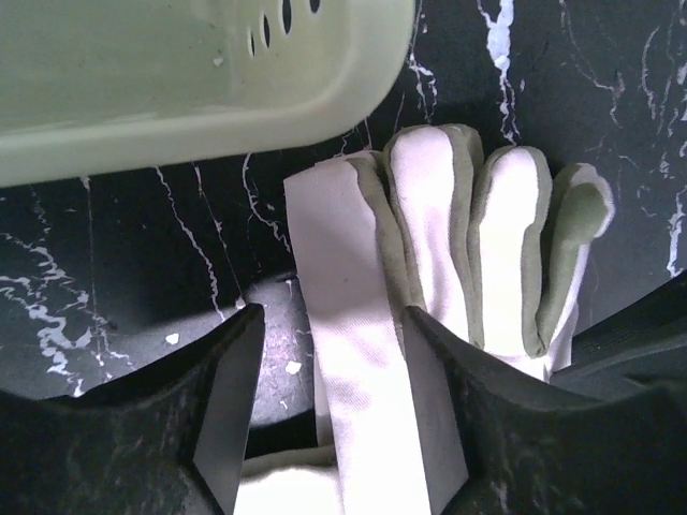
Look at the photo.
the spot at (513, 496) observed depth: 6.4 cm
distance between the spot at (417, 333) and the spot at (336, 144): 7.3 cm
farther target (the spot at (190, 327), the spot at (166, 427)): the spot at (190, 327)
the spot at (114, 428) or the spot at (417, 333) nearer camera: the spot at (114, 428)
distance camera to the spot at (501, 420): 6.2 cm
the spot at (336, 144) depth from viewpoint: 15.2 cm
